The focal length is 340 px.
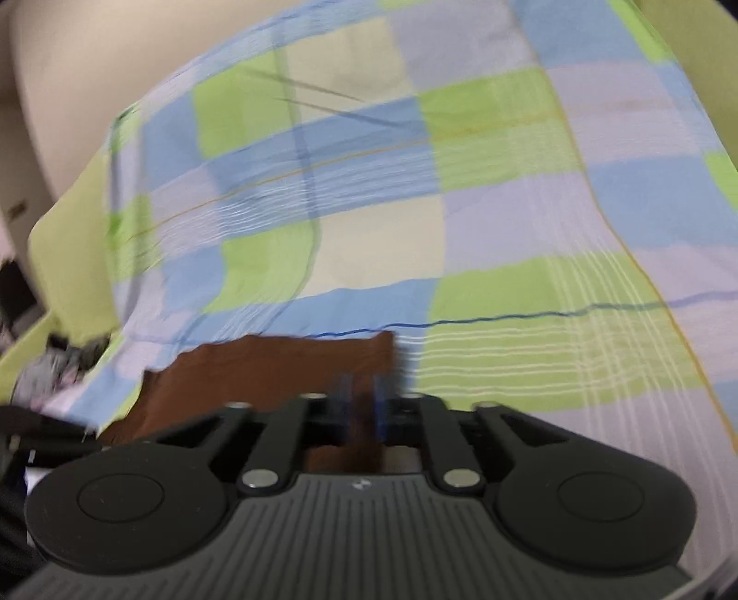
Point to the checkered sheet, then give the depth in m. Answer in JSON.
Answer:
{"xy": [461, 207], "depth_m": 0.369}

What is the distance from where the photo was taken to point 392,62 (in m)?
0.39

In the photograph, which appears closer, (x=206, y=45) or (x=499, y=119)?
(x=499, y=119)

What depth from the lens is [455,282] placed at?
0.28 metres

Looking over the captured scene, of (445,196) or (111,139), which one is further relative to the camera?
(111,139)

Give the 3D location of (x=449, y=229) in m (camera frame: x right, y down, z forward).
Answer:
(0.096, -0.074, 0.363)

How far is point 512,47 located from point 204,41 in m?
0.76

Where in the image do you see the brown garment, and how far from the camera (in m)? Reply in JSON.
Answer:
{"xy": [276, 364], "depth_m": 0.215}

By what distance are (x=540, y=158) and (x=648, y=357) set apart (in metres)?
0.27

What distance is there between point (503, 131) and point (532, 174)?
0.07 m

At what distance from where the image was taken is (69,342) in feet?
1.67

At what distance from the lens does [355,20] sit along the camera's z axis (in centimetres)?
38.5

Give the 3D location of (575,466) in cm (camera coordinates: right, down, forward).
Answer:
(4.3, 3.4, 5.3)

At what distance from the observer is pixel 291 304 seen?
0.37 meters

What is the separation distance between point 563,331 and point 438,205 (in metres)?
0.24

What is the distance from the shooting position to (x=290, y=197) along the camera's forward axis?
0.47m

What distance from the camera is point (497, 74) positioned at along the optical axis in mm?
341

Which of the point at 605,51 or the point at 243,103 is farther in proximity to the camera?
the point at 243,103

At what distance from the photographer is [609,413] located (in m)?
0.12
